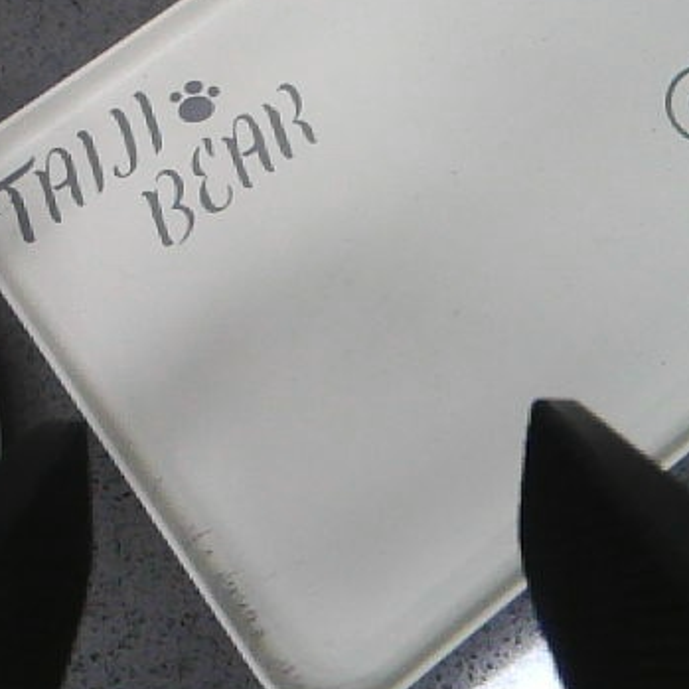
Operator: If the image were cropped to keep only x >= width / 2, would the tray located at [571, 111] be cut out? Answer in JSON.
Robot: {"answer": "no"}
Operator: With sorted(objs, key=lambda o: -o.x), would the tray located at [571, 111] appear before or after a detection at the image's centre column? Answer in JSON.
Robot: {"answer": "before"}
